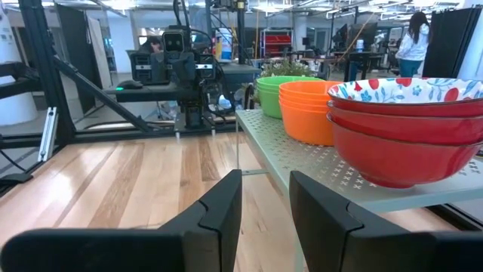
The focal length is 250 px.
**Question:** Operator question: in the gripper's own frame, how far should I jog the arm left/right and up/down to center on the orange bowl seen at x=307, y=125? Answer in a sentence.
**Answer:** The alignment correction needed for the orange bowl seen at x=307, y=125 in the end effector's frame is 2.8 inches to the right and 1.5 inches down.

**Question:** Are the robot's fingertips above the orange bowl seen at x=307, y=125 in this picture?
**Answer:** No.

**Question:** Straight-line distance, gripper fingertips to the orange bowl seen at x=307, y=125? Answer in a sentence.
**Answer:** From the end effector fingertips to the orange bowl seen at x=307, y=125 it is 8.4 inches.

